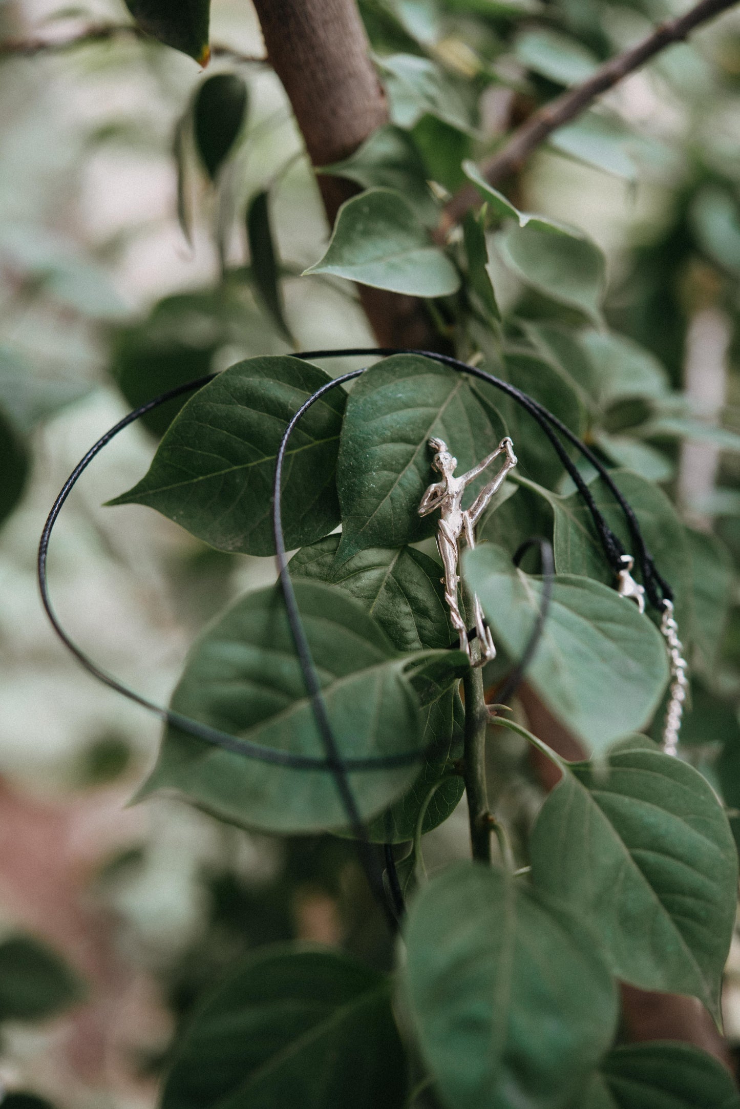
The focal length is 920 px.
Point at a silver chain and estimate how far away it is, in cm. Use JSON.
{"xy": [676, 680], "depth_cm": 21.5}
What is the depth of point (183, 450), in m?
0.186
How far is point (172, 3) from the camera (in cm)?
19.0
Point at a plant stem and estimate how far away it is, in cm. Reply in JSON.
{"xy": [476, 764], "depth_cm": 17.6}
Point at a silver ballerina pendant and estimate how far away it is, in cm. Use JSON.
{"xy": [463, 529], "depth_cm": 18.9}
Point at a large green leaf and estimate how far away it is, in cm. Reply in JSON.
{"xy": [283, 714], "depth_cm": 15.5}
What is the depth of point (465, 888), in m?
0.151
